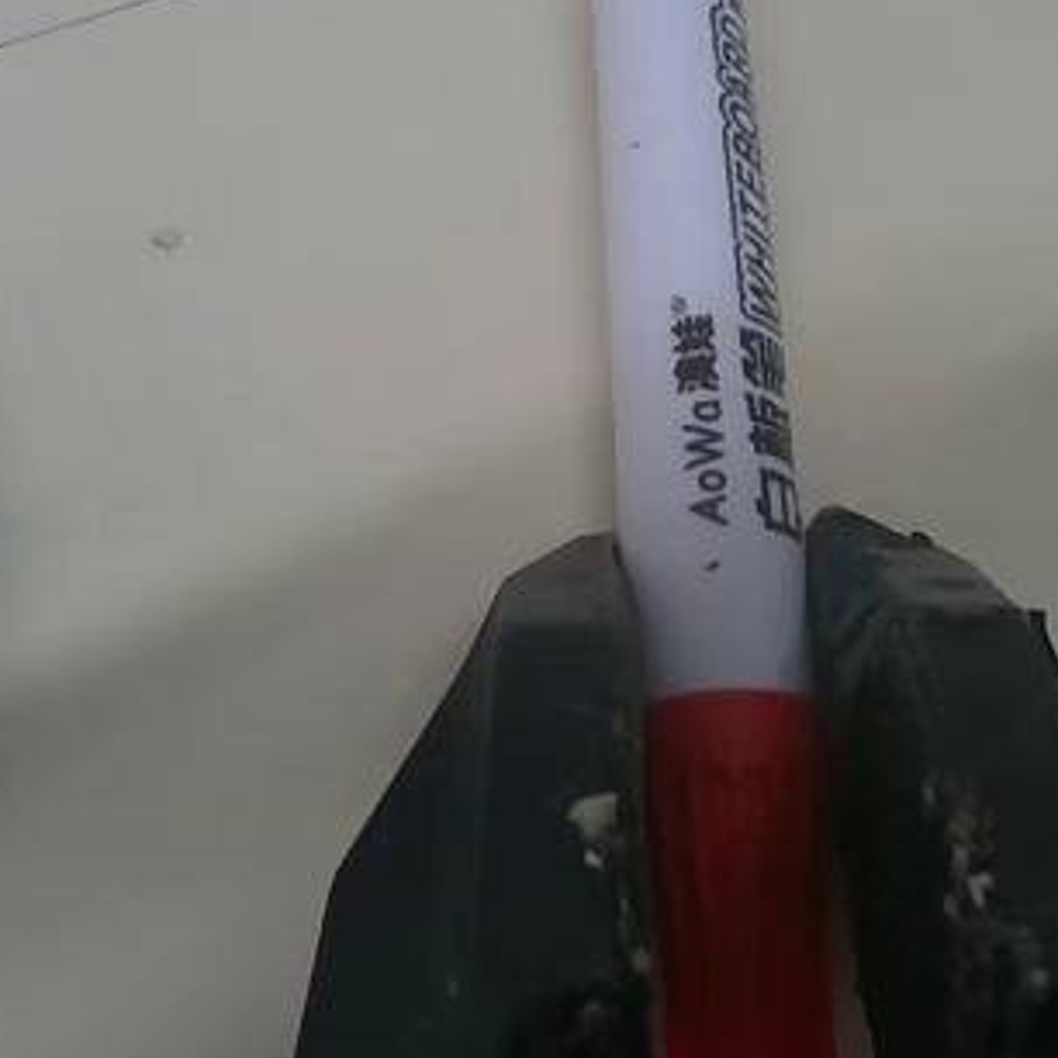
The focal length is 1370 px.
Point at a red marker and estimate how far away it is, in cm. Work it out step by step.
Location: (700, 354)
Endpoints: (618, 512), (798, 500)
Span in pixels = sqrt((798 - 618)**2 + (512 - 500)**2) = 180 px
Physical span ~ 1.3 cm
Distance = focal length * physical span / span in pixels = 1370 * 1.3 / 180 = 9.9 cm
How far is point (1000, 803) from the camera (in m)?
0.066
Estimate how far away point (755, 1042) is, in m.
0.083
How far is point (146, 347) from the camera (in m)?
0.114
